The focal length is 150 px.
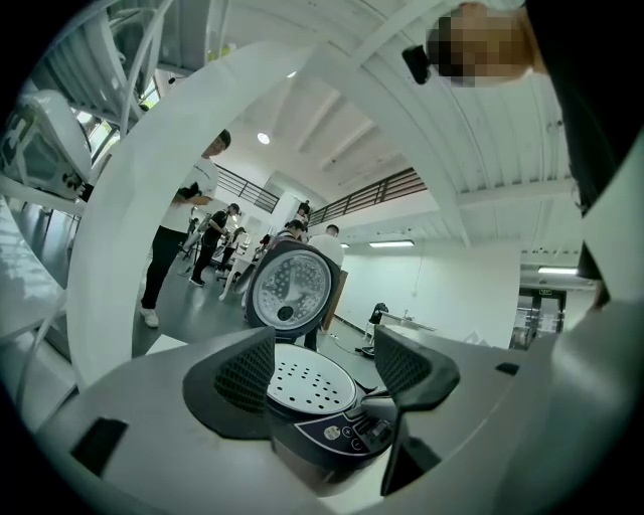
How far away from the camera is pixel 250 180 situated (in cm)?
573.0

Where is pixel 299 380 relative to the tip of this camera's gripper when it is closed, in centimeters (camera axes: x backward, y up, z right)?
(-18.0, -23.9, -6.9)

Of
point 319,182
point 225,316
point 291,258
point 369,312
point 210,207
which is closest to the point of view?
point 291,258

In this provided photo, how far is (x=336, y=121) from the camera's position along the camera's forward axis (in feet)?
14.624

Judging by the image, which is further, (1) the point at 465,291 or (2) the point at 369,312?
(2) the point at 369,312

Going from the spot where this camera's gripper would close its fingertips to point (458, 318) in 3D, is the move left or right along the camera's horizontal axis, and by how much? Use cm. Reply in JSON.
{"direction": "right", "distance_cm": 228.4}

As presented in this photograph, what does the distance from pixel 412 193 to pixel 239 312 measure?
11.391 ft

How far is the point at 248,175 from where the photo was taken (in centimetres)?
563.6

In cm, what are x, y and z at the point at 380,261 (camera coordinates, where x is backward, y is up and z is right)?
(-402.0, -15.7, 152.0)

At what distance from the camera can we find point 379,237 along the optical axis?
3.994m

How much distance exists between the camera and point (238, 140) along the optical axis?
5002 millimetres

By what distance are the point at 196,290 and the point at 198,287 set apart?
21.7cm

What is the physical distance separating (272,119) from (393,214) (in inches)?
247.31

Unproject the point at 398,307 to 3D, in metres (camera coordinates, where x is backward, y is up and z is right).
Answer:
(-3.051, -1.148, 1.616)

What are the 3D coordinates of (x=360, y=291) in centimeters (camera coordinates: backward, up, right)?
(-415.0, -101.6, 99.3)

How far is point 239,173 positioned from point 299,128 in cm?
310.6

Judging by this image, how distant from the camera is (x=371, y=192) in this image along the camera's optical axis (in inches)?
144.91

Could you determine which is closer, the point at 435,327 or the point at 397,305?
the point at 435,327

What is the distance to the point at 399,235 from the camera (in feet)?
11.385

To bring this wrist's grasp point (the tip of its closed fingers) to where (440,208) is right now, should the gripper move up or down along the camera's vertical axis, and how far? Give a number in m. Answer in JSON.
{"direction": "up", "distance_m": 0.709}

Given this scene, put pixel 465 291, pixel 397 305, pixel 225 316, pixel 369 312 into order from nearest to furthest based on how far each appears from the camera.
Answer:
pixel 225 316, pixel 465 291, pixel 397 305, pixel 369 312

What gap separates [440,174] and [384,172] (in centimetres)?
497.3

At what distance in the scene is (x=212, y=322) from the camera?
143.9 cm

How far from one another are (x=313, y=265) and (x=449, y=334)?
118.65 inches

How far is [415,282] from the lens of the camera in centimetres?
299.5

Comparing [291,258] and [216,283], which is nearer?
[291,258]

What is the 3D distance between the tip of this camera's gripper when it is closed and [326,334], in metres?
2.901
